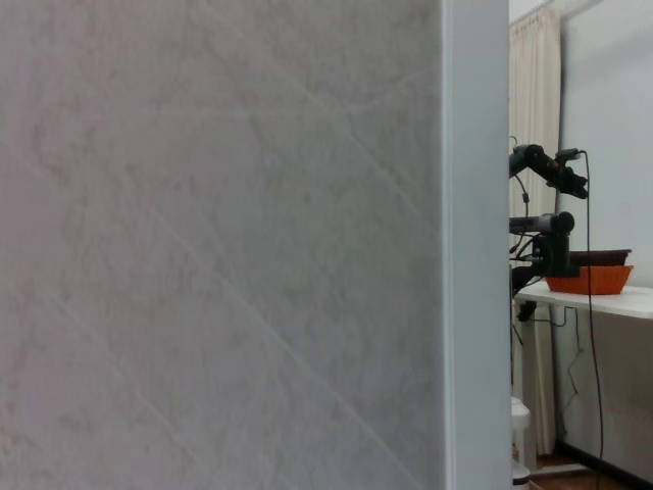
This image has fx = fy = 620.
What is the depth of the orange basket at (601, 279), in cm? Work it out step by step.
Real size: about 25.7 cm
Edges: (546, 280), (626, 280)
Size in the image = 626 - 546 = 80 px
Distance from the camera = focal length * real size / size in the image = 620 * 25.7 / 80 = 199.2 cm
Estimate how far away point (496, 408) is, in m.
0.523
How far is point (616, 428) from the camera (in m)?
2.493
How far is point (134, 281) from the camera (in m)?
0.450
